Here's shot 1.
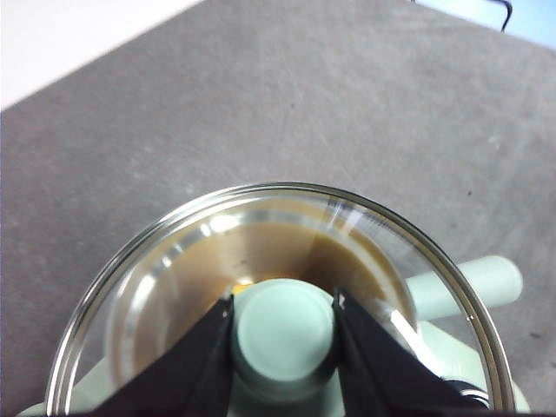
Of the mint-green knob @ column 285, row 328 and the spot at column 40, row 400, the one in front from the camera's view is the mint-green knob @ column 285, row 328.
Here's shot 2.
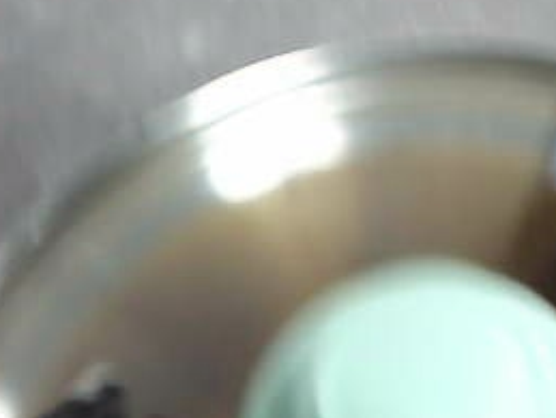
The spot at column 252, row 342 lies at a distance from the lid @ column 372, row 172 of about 38mm.
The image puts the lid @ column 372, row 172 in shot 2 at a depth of 182mm.
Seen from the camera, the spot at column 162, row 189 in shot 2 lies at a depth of 177mm.
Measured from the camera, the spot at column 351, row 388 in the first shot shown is 98mm away.
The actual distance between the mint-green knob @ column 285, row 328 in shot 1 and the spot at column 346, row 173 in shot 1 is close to 367mm.
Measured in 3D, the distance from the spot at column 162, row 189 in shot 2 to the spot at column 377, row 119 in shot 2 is 41mm.
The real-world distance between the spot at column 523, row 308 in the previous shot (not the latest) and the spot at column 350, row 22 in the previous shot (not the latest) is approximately 518mm.
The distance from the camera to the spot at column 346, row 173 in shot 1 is 456mm.
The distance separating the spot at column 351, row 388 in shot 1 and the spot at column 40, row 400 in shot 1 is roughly 305mm.
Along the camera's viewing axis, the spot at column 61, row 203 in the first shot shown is 415mm out.
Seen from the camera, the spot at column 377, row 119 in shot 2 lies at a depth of 182mm.
